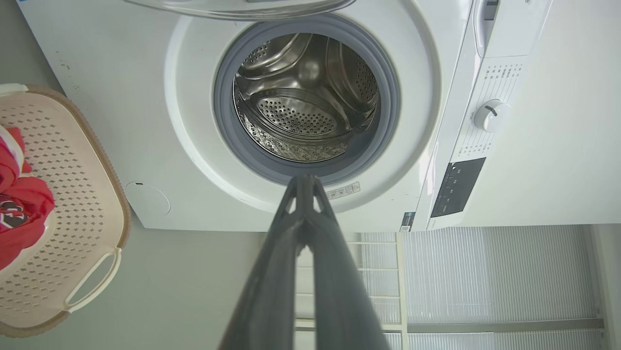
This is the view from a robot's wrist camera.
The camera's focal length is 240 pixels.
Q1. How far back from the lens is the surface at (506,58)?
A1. ~370 millimetres

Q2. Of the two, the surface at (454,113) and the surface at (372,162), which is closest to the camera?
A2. the surface at (454,113)

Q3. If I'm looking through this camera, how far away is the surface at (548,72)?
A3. ~401 millimetres

